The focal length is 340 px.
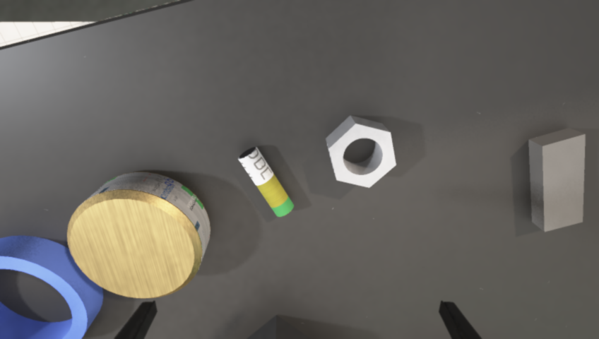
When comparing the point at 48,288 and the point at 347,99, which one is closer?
the point at 347,99

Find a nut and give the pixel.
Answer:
(369, 166)

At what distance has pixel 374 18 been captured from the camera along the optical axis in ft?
0.660

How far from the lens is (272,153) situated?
23.3 centimetres

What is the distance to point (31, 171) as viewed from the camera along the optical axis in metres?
0.233

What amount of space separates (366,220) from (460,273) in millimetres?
96

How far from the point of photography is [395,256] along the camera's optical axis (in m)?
0.270

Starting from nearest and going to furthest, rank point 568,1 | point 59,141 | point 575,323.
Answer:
point 568,1, point 59,141, point 575,323

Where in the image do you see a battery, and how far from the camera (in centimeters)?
[266,181], 22.6 centimeters

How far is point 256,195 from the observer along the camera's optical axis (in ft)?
0.804

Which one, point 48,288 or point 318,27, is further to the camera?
point 48,288

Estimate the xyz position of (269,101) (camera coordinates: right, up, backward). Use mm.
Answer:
(-19, 43, -219)

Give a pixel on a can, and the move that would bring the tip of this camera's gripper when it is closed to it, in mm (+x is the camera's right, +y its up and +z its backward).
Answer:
(140, 235), offset (-99, 10, -86)

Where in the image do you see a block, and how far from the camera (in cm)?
[557,179], 23.1 cm

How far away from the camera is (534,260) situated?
0.907 feet

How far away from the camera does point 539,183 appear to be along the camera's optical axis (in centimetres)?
23.7

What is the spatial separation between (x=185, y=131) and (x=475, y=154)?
0.647 feet

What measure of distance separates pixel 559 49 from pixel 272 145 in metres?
0.189

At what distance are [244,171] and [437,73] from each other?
0.462 ft

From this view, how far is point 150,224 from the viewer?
21.2 cm

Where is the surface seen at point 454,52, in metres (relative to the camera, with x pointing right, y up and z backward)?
(0.095, 0.072, -0.210)
